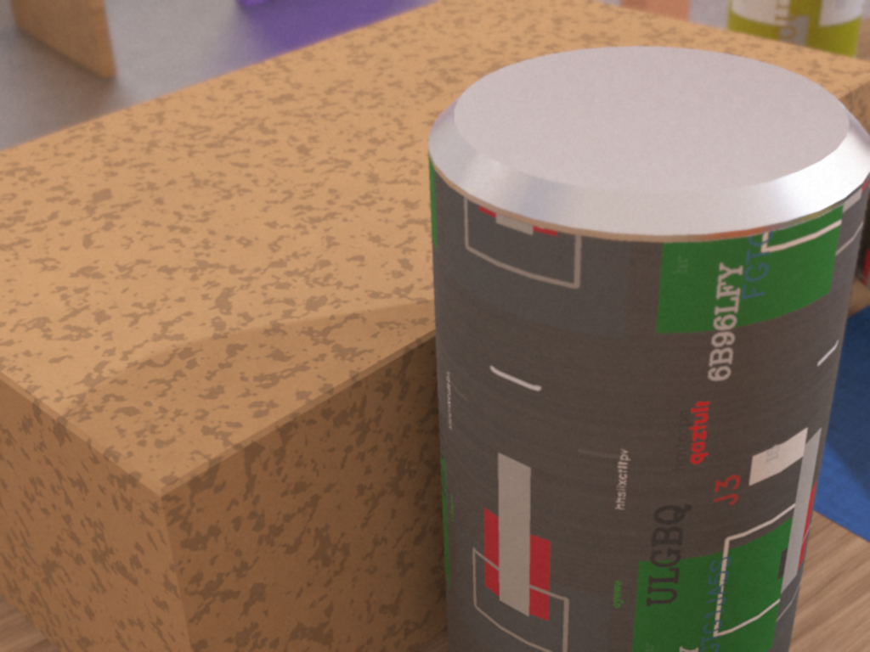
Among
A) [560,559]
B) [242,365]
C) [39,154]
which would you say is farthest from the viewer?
[39,154]

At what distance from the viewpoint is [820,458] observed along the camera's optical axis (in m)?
0.194

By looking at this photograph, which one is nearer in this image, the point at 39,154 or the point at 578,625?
the point at 578,625

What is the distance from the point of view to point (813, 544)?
0.273 meters

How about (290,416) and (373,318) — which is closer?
(290,416)

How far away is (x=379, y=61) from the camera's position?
34.1 cm

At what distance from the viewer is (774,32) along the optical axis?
1.546 feet

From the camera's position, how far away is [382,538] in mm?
226

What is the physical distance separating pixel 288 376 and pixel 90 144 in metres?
0.121

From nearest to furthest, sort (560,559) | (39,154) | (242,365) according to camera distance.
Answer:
(560,559) < (242,365) < (39,154)

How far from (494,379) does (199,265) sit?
0.087 m

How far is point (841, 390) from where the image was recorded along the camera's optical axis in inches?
12.76

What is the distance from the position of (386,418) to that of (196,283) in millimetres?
50

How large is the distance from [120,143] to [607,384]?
0.173 metres

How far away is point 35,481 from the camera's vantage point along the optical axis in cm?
21.8

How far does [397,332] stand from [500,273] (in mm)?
53

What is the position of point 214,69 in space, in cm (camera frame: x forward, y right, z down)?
(254.4, -47.1, -54.9)

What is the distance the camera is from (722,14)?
9.006 ft

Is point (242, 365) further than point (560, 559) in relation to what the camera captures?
Yes

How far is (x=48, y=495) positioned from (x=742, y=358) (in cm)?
12.7

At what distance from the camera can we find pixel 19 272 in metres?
0.241

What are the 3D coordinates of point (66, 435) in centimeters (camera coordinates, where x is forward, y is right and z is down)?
(19.7, -6.1, 1.8)

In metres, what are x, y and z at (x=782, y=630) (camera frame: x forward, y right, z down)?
(0.207, 0.060, 0.053)
